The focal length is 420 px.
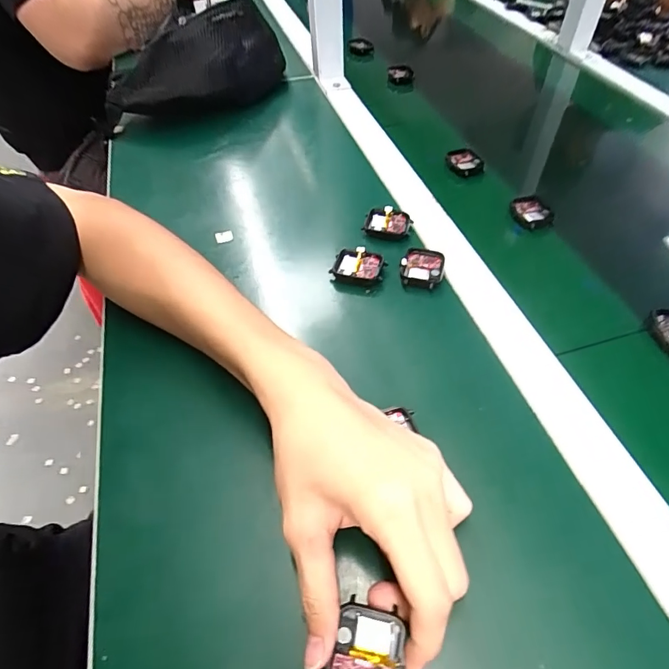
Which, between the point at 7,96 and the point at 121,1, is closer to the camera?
the point at 121,1

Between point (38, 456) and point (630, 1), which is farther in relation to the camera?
point (38, 456)

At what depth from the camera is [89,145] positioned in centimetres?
93.7

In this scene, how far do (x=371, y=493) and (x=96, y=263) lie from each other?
27.1cm

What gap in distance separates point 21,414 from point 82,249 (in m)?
1.113

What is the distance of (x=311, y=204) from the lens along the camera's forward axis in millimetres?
641

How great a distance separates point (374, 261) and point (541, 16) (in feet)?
2.707

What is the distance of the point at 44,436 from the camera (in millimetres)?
1140

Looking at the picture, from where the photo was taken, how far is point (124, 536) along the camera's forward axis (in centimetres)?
26.0

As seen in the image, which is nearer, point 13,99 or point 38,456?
point 13,99

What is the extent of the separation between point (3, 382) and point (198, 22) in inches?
44.15

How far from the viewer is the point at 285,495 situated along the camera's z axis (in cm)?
21.9

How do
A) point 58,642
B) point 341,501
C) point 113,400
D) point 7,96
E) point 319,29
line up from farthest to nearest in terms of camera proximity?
point 7,96
point 319,29
point 58,642
point 113,400
point 341,501

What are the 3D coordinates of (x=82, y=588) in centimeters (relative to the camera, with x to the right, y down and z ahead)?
(-24.0, 24.4, 40.7)

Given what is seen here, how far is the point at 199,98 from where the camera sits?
54.8 centimetres

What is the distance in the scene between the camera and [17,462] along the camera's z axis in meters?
1.082

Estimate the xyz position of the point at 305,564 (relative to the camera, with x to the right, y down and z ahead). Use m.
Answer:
(-0.014, 0.117, 0.209)

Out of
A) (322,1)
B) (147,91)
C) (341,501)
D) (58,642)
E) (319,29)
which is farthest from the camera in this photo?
(319,29)

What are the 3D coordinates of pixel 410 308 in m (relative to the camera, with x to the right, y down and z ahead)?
(0.070, -0.023, 0.379)

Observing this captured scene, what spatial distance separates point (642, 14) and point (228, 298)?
90.5 centimetres

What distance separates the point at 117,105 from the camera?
1.915ft

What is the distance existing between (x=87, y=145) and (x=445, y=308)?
2.973ft

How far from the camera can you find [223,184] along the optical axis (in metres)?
0.515
